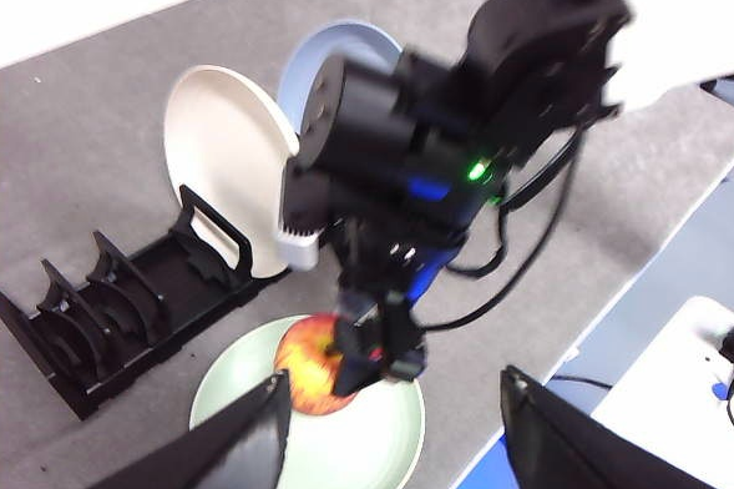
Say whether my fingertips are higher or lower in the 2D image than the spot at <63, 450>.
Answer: The fingertips are higher in the 2D image.
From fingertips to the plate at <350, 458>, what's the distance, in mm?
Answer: It measures 389 millimeters.
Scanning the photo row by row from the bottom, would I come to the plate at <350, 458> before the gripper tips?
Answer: Yes.
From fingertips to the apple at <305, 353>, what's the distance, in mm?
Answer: It measures 356 millimeters.
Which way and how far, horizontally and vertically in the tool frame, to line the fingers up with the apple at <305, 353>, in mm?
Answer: You'd move 77 millimeters to the left and 160 millimeters down.
